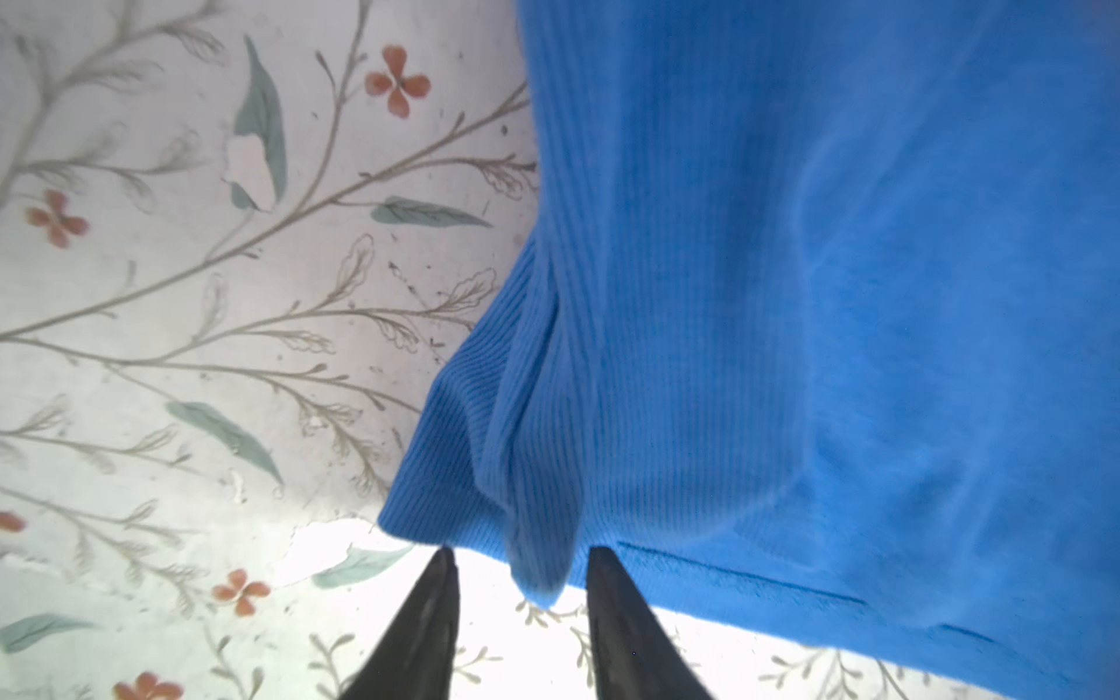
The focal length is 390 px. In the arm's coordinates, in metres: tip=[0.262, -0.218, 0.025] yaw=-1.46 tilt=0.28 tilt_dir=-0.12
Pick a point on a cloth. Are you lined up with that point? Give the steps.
Cloth: at (912, 368)
Going straight down, the gripper lands at: (524, 555)
Error right in the picture ≈ 0.097 m
Error up in the picture ≈ 0.043 m
Picture right, in the arm's axes = (cos(yaw), sin(yaw)) = (cos(-1.46), sin(-1.46)) = (0.111, -0.994)
Picture up, in the arm's axes = (-sin(yaw), cos(yaw)) = (0.994, 0.111)
Move = error right × picture right + error up × picture up = 0.097 × (0.111, -0.994) + 0.043 × (0.994, 0.111) = (0.054, -0.092) m
Goal = tip + move = (0.262, -0.218) + (0.054, -0.092) = (0.316, -0.310) m
Length of the move = √(0.054² + (-0.092)²) = 0.107 m
Lined up (within 0.02 m)? 0.107 ≥ 0.02, so no
